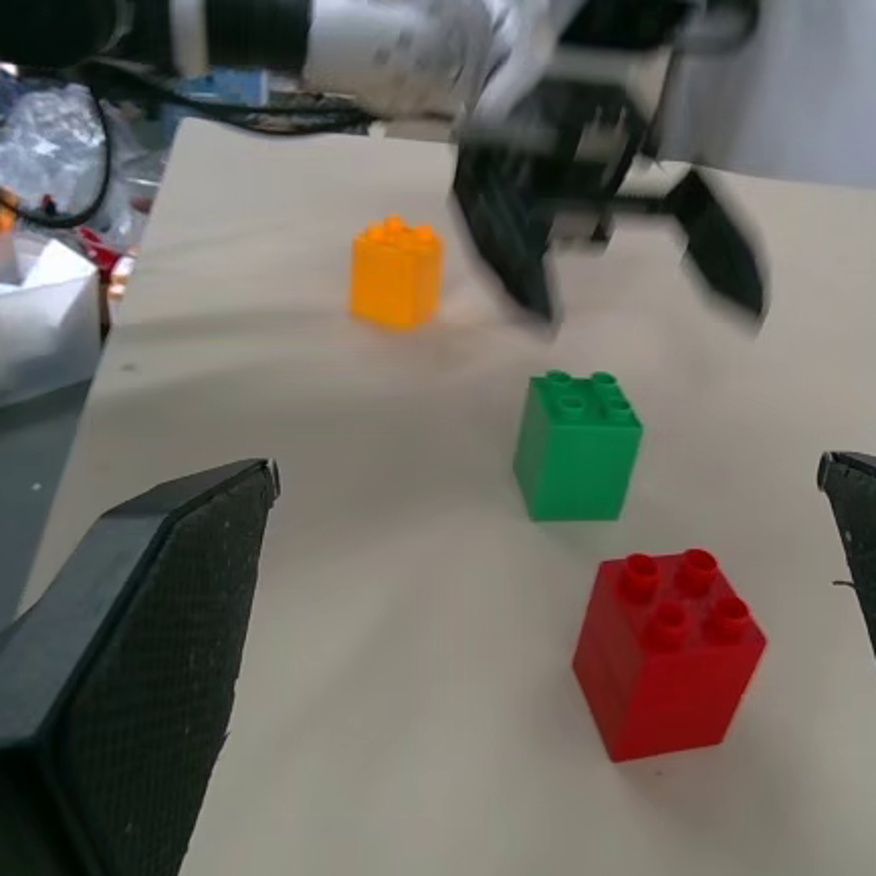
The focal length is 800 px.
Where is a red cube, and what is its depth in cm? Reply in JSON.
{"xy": [671, 654], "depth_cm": 17.5}
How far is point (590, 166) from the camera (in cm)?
29.1
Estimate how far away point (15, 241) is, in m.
1.312
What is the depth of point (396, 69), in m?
0.321
